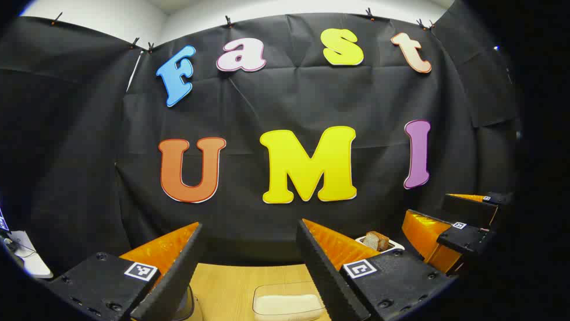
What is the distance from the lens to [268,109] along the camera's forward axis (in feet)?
2.08

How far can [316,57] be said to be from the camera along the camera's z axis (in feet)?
2.02

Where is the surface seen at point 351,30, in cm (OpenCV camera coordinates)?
(34.1, -64.1, 59.5)

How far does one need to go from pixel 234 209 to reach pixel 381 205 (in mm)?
541

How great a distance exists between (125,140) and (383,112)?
1145 mm

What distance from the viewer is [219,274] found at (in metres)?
0.56

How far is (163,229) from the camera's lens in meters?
0.63

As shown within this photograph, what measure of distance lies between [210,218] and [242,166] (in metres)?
0.26

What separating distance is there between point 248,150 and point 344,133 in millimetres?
348

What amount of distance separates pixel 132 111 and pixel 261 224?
871mm

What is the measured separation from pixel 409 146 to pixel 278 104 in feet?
1.75

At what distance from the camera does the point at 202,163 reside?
665 millimetres

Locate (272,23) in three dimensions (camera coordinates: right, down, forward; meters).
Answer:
(-0.022, -0.727, 0.644)

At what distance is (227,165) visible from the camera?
0.66 m

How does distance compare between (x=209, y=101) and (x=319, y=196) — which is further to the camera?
(x=209, y=101)

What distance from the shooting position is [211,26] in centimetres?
70.0

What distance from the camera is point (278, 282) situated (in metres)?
0.54

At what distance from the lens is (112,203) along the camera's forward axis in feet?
1.87

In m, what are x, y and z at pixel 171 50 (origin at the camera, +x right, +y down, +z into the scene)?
(-0.596, -0.686, 0.693)

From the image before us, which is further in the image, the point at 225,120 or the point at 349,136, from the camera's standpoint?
the point at 225,120

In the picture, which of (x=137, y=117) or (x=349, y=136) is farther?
(x=137, y=117)
